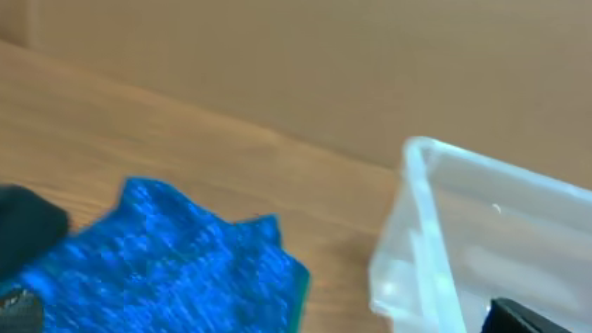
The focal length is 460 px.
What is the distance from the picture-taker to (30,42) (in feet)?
2.037

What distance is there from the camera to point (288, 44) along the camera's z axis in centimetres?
58.4

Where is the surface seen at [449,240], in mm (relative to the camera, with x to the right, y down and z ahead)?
(145, 71, 450)

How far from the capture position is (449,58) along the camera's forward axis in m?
0.572

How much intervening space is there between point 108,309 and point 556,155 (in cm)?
58.4

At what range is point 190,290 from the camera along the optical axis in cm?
29.8

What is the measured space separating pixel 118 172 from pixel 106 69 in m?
0.236

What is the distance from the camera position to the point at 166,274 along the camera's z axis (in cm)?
30.0

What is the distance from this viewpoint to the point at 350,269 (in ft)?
1.481

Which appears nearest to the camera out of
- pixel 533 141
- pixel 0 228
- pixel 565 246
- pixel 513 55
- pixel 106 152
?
pixel 0 228

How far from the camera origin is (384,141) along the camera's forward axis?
0.638 metres

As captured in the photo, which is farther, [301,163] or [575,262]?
[301,163]

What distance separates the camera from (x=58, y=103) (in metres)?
0.533

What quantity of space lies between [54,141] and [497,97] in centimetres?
53.0

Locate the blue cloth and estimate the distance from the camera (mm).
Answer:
(161,294), 288 mm

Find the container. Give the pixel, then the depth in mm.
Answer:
(426, 250), 286 mm

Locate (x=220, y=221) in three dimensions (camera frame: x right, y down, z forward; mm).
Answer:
(-60, 43, 354)

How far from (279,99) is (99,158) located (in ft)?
0.831
